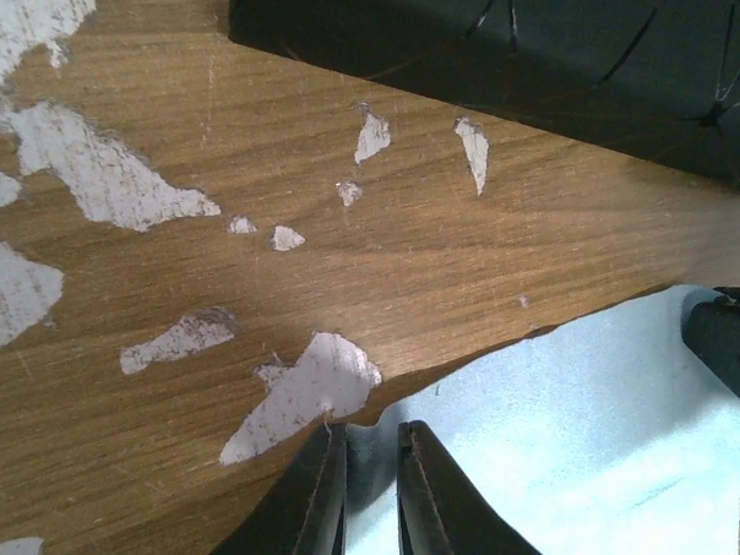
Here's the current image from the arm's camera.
What's the 3D distance pixel (652, 152) to pixel (423, 471) in cm? Round it. Reply in plain English.
The real-world distance between pixel (652, 152) and pixel (423, 471) is approximately 9 centimetres.
What's the 3D distance pixel (196, 72) to pixel (196, 7) in cm? Round it. Reply in plain English.
The real-world distance between pixel (196, 72) and pixel (196, 7) is approximately 1 centimetre.
What's the 3D distance pixel (674, 42) to pixel (635, 224) in cm? Round it. Reply in plain English.
The real-world distance between pixel (674, 42) and pixel (635, 224) is approximately 5 centimetres.
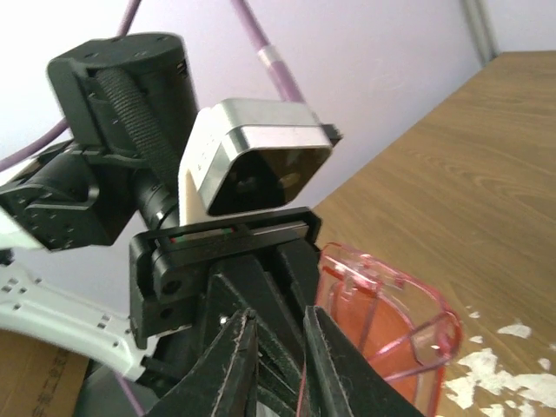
What's the 3D distance pixel (321, 31) to pixel (517, 260) in cm? Round it. Reply in plain English.
The real-world distance between pixel (321, 31) and pixel (517, 260) is approximately 48 centimetres.
What's the 3D distance pixel (208, 20) to pixel (420, 65) in cm? Round it. Reply in plain English.
The real-world distance between pixel (208, 20) and pixel (420, 65) is approximately 42 centimetres.
What's the 3D distance pixel (310, 216) to pixel (307, 251) in cm? Round it. Reply in plain English.
The real-world distance between pixel (310, 216) and pixel (307, 251) is approximately 3 centimetres.
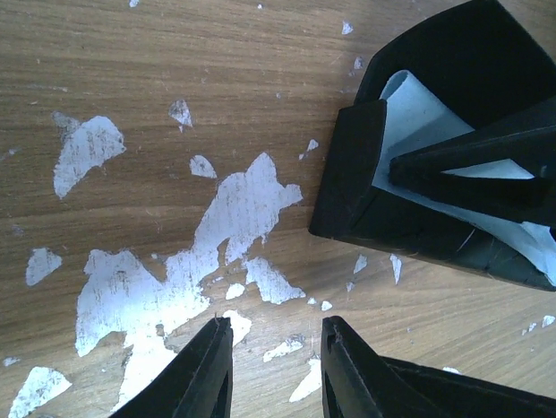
What's the 3D distance pixel (70, 392) to pixel (226, 256) in cm? Round it. Reply in plain English.
The real-world distance between pixel (70, 392) and pixel (226, 256) is approximately 6 centimetres.
What's the 3D distance pixel (429, 178) to pixel (106, 128) in cm? Round it. Reply in plain English.
The real-world distance between pixel (429, 178) and pixel (106, 128) is approximately 12 centimetres.
What's the 3D distance pixel (314, 256) to pixel (256, 285) in cm? Round it. Reply in plain English.
The real-world distance between pixel (314, 256) and pixel (256, 285) is approximately 3 centimetres.
